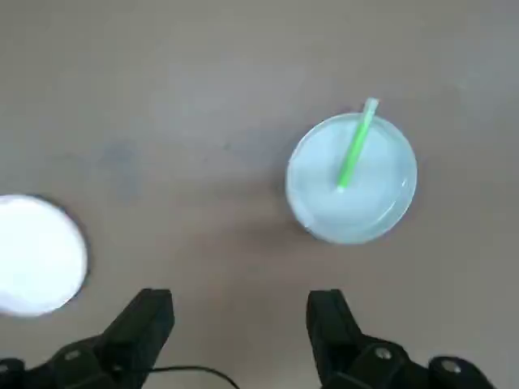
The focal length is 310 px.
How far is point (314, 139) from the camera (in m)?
0.443
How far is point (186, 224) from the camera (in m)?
0.468
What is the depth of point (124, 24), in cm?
42.1
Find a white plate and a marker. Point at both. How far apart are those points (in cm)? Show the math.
White plate: pixel (36, 255), depth ≈ 46.8 cm
Marker: pixel (355, 146), depth ≈ 43.8 cm
Gap in the image plane ≈ 49.6 cm
Depth gap = 46.8 - 43.8 = 3.0 cm
Distance = √(gap in the image plane² + depth gap²) = √(49.6² + 3.0²) = 49.7 cm
